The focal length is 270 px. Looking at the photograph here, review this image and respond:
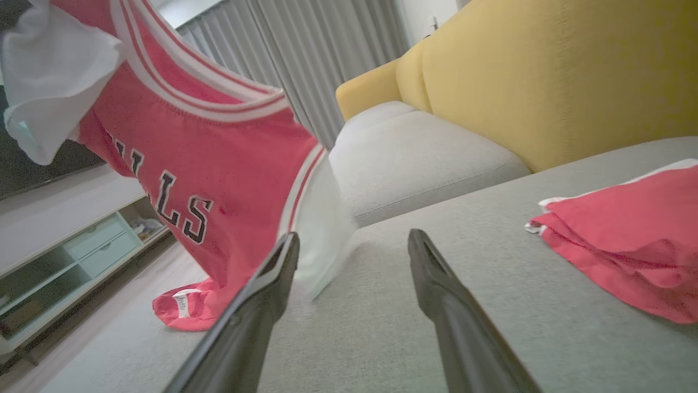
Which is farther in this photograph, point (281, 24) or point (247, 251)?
point (281, 24)

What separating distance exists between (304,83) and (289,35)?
1.746 ft

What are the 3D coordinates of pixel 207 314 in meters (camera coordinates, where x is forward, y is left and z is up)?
(0.344, 0.183, -0.122)

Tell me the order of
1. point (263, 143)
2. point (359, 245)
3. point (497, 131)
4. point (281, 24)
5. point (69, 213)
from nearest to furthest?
point (263, 143), point (359, 245), point (497, 131), point (69, 213), point (281, 24)

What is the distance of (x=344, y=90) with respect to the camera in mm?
2621

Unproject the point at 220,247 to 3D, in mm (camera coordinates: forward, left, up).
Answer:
(289, 139, -31)

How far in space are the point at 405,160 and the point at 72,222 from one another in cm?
262.1

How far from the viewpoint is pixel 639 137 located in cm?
42.8

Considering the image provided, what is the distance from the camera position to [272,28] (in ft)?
10.156

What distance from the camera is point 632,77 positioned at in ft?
1.288

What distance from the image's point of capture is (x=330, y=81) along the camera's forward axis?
130.70 inches

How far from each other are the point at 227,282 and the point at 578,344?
0.324 meters

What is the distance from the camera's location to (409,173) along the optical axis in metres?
0.613

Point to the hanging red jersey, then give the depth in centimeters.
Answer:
(234, 179), 26.2 centimeters

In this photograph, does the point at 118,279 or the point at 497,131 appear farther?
the point at 118,279

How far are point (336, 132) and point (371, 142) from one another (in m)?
2.678

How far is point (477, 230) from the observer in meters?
0.299

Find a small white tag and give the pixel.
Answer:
[181,302]

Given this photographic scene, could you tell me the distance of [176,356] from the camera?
0.312 m
